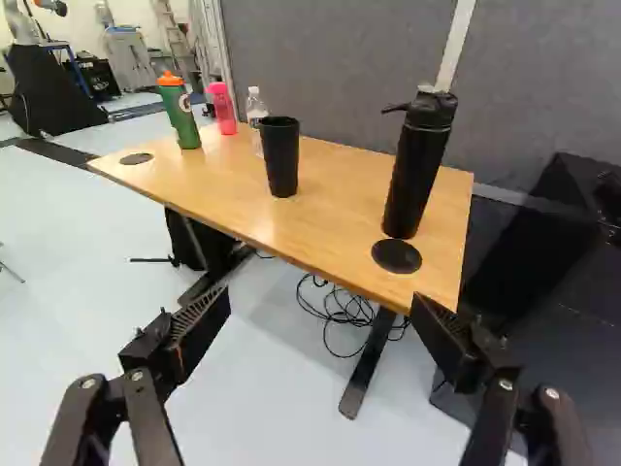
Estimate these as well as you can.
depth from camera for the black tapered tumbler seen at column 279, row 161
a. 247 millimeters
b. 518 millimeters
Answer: b
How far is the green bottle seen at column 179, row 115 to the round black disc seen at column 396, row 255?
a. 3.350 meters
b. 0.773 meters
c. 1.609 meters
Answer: b
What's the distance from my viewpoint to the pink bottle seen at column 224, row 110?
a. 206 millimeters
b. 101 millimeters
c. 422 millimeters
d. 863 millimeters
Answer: d
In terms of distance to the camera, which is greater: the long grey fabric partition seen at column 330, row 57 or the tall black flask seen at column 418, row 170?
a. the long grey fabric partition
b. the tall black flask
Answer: a
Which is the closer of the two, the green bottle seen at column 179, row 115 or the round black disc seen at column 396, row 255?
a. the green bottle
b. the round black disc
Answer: b
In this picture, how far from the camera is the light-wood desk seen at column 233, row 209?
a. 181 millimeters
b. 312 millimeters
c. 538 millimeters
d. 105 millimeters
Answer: c
